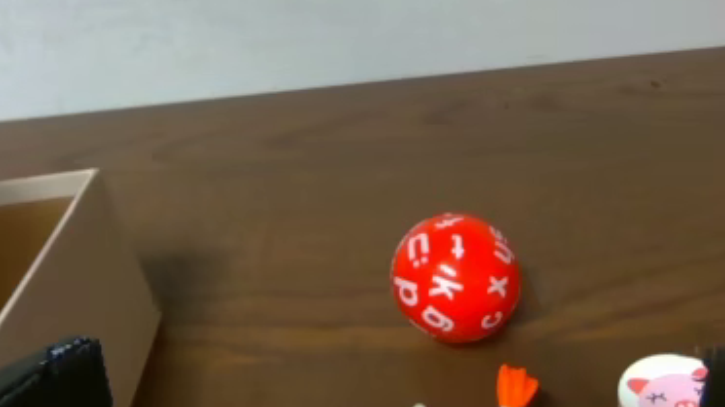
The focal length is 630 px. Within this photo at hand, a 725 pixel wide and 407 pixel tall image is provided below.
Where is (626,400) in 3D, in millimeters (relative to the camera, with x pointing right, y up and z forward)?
(113, -84, 269)

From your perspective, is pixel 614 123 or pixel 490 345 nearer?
pixel 490 345

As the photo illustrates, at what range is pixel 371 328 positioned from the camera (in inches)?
13.49

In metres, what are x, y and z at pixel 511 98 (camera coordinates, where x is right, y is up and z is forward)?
(0.129, 0.091, 0.537)

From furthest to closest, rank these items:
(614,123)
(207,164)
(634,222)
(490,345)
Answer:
1. (207,164)
2. (614,123)
3. (634,222)
4. (490,345)

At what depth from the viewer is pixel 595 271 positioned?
0.348 meters

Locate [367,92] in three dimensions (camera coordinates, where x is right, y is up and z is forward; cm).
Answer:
(0.5, 10.5, 59.2)

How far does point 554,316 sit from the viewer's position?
0.327 meters

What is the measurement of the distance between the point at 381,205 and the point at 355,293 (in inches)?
3.41

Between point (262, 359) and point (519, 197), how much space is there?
19.4 cm

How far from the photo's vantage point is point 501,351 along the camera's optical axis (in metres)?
0.314

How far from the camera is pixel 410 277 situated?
0.294 m

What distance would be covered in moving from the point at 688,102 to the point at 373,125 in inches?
10.09

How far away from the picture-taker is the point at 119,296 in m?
0.323

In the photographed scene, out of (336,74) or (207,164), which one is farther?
(336,74)

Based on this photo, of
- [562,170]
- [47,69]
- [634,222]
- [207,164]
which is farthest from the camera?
[47,69]

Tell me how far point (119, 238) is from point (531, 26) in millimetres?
410

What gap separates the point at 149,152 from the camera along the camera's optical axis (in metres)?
0.556

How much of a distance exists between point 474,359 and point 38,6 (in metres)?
0.524

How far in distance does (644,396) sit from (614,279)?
0.278ft

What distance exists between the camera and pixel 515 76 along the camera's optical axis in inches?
22.57

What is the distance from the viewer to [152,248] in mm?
437

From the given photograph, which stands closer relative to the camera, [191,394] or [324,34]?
[191,394]
